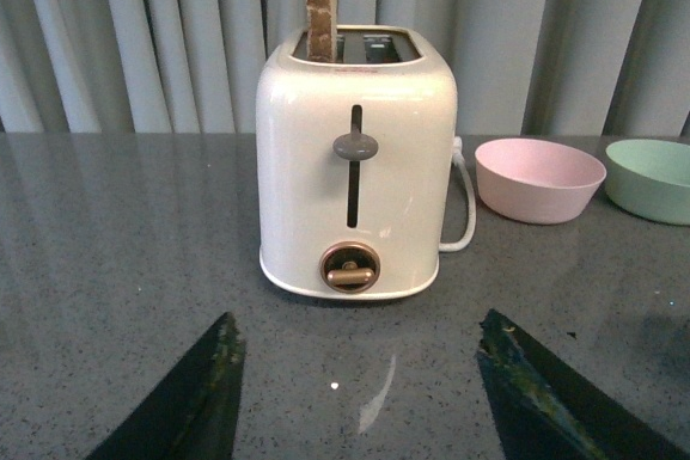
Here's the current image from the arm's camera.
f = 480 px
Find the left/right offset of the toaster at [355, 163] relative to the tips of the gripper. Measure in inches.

0.7 inches right

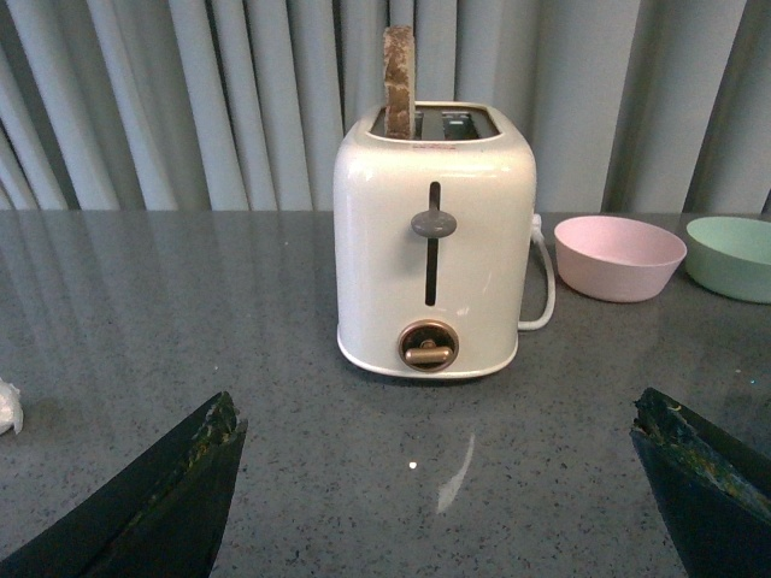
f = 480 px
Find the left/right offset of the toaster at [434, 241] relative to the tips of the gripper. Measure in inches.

0.7 inches right

